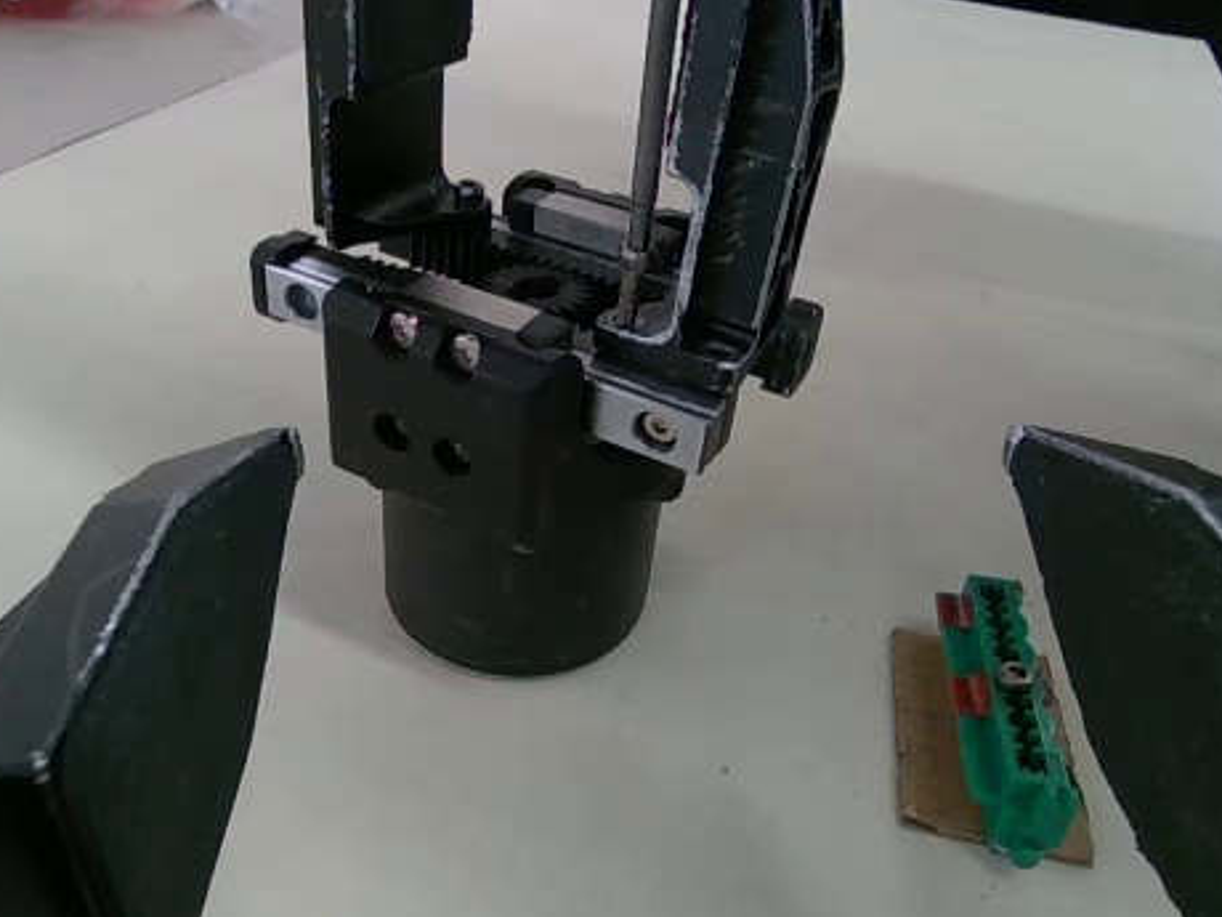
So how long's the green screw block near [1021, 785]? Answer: around 0.045 m
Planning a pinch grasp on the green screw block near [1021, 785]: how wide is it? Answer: around 0.013 m
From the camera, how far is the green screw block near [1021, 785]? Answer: around 0.142 m
